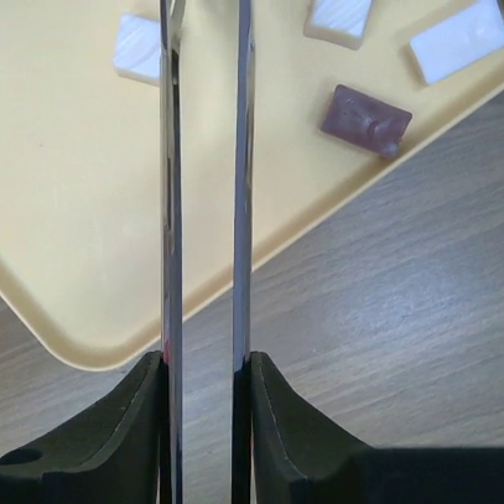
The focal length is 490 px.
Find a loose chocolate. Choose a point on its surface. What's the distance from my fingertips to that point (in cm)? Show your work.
Where the fingertips would meet: at (207, 364), depth: about 14.9 cm
Loose chocolate: at (365, 118), depth: about 21.0 cm
Ahead = object depth - fingertip depth = 21.0 - 14.9 = 6.1 cm
Right of the fingertips: about 6.6 cm
Down from the fingertips: about -9.9 cm
Distance = sqrt(ahead^2 + right^2 + down^2) = sqrt(6.1^2 + 6.6^2 + (-9.9)^2) = 13.4 cm
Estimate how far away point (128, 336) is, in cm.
27.0
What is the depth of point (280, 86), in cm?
22.7
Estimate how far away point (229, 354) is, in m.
0.27
